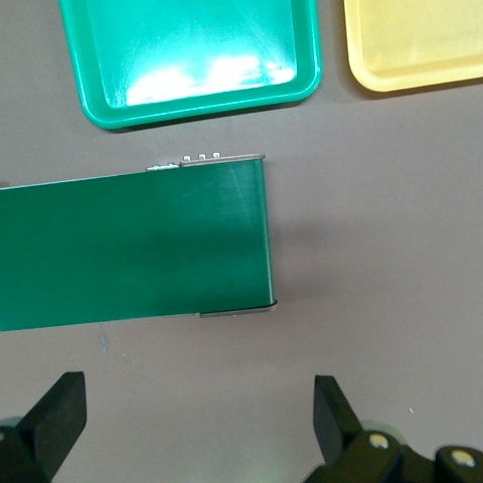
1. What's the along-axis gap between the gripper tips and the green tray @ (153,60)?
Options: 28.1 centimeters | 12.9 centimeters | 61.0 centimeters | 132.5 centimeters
28.1 centimeters
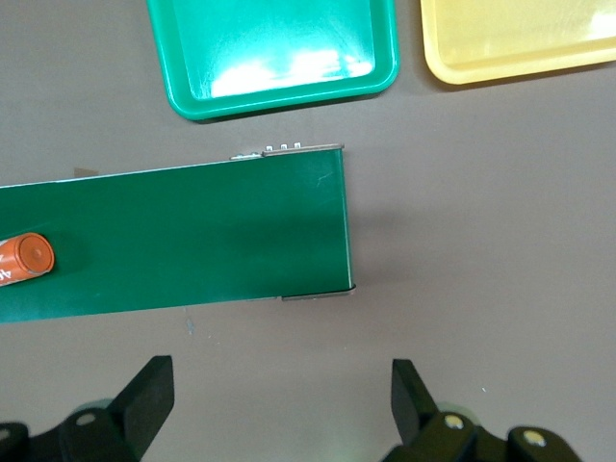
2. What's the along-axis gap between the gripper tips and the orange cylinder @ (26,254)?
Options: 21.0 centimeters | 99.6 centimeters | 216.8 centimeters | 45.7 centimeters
21.0 centimeters
